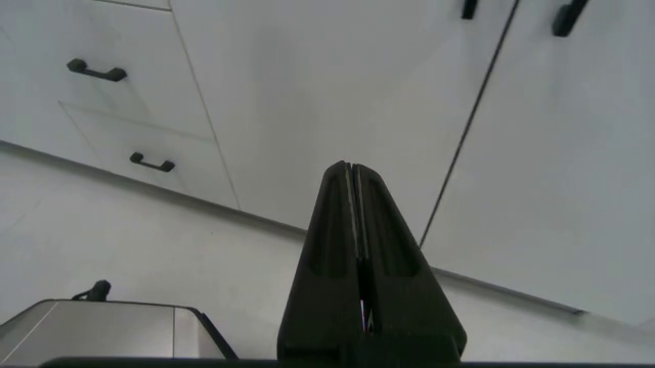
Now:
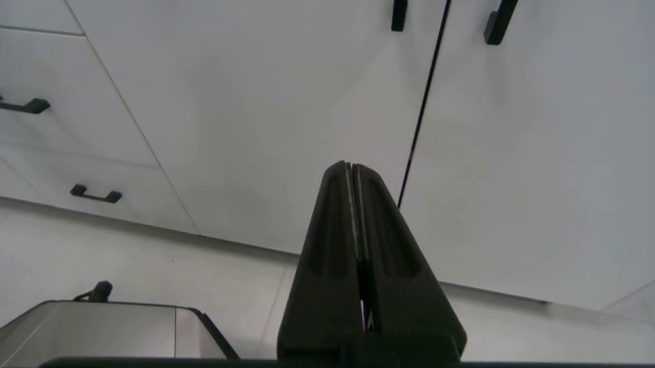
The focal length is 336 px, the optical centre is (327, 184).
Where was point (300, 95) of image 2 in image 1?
[361, 78]
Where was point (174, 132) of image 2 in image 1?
[235, 107]
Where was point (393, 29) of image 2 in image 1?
[463, 16]
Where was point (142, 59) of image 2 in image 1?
[219, 35]
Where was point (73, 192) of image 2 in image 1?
[131, 159]
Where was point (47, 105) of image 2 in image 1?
[124, 75]
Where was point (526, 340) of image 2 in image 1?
[555, 348]
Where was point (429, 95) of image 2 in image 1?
[487, 85]
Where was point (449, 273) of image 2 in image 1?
[482, 271]
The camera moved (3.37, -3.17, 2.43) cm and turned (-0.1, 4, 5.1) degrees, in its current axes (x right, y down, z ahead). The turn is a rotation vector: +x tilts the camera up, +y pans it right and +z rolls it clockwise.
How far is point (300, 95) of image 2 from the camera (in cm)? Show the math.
Match in image 1: (361, 78)
Lens distortion: small
Corrected for the turn = (361, 78) rotated by (0.1, -4, -5.1) degrees = (328, 76)
Disparity in x = 328 - 300 = 28 px
Pixels from centre = 328 - 327 = 1 px
Depth = (focal length * move right - pixels from centre * move ahead) / disparity = (336 * 3.37 - 1 * 2.43) / 28 = (1132.32 - 2.43) / 28 = 1129.89 / 28 = 40.4 cm
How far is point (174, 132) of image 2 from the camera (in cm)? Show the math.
Match in image 1: (235, 107)
Lens distortion: small
Corrected for the turn = (235, 107) rotated by (0.1, -4, -5.1) degrees = (203, 114)
Disparity in x = 203 - 174 = 29 px
Pixels from centre = 203 - 327 = -124 px
Depth = (focal length * move right - pixels from centre * move ahead) / disparity = (336 * 3.37 - (-124) * 2.43) / 29 = (1132.32 - (-301.32)) / 29 = 1433.64 / 29 = 49.4 cm
